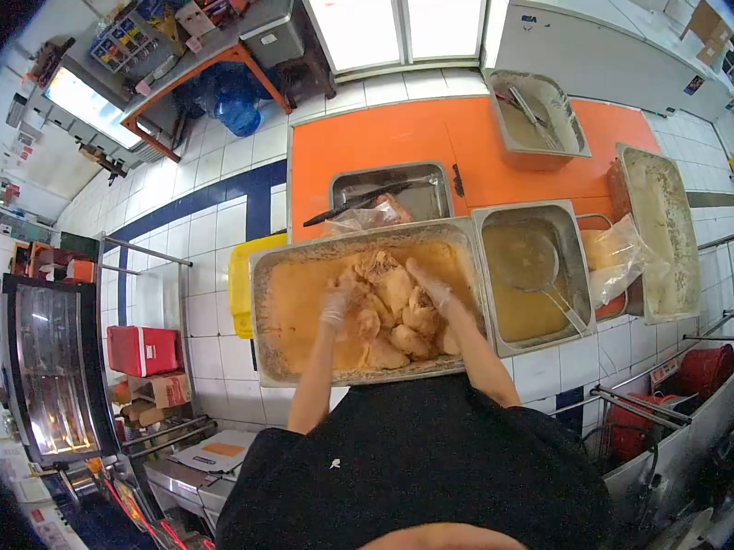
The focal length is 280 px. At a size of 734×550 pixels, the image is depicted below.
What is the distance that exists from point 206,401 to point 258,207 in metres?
1.368

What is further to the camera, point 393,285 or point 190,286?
point 190,286

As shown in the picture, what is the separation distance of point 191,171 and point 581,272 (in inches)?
99.78

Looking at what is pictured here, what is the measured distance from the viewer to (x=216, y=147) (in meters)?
1.852

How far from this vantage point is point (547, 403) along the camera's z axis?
123.5 cm

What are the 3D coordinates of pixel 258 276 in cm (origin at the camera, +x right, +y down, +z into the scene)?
(-25.9, 0.5, 63.8)

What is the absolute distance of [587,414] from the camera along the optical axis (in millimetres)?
1137

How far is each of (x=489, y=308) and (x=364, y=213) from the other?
1.161 feet

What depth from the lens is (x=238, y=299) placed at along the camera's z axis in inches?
41.04

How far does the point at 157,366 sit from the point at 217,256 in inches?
33.42

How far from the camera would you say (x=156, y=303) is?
164.0cm

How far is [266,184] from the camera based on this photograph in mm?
1761

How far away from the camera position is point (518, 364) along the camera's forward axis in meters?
1.306

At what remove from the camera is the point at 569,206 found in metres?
0.513

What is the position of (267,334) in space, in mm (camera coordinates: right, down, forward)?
(-245, 144, 653)

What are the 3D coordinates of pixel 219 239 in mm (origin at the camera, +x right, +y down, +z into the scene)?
(-1015, -238, 1743)

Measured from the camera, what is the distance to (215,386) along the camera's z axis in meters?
1.612

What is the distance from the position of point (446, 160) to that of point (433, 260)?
30.0 centimetres

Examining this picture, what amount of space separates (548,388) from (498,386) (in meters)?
1.231
